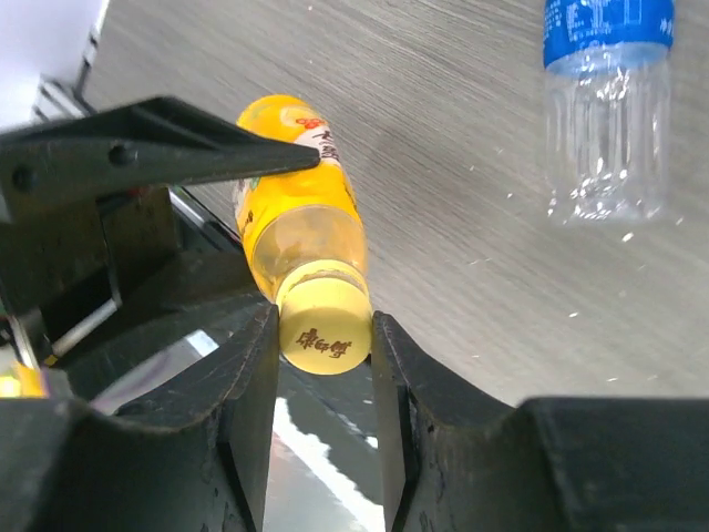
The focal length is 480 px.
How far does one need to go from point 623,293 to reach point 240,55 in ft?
1.268

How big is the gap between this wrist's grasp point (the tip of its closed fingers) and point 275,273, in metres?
0.039

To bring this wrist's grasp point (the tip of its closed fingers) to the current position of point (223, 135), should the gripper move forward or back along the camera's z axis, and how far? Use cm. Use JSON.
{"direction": "forward", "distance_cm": 5.8}

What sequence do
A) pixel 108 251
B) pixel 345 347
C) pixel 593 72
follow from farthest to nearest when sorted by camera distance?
pixel 593 72 > pixel 108 251 > pixel 345 347

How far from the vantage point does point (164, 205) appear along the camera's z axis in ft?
0.765

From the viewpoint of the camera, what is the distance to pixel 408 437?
0.267 ft

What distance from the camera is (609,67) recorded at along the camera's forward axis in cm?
26.9

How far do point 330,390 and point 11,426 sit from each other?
0.422 meters

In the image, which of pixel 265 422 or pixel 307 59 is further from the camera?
pixel 307 59

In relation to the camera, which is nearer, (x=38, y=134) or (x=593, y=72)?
(x=38, y=134)

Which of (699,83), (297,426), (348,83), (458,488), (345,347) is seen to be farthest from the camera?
(297,426)

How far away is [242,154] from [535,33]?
25.2cm

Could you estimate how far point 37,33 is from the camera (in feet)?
1.890

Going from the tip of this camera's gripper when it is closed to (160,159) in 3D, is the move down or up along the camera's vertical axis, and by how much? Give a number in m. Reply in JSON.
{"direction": "up", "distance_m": 0.056}

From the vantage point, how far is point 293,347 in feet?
0.475

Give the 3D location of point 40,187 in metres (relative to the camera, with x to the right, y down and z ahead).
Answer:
(-0.098, -0.024, 0.145)

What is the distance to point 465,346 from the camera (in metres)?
0.379

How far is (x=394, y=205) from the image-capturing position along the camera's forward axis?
15.57 inches

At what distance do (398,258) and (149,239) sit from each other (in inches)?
8.65

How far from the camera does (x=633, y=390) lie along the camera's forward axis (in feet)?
1.071

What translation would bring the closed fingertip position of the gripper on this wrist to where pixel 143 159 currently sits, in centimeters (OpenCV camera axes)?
(-6.6, -5.5, 1.8)

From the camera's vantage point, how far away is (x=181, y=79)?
0.498 meters

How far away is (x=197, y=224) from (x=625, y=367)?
40.3 cm

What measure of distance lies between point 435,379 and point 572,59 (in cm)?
25.6

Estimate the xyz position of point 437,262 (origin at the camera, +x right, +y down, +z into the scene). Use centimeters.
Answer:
(6.5, -0.3, 38.3)

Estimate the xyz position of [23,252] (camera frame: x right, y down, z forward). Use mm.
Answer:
(-113, -5, 158)

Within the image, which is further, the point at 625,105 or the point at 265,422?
the point at 625,105
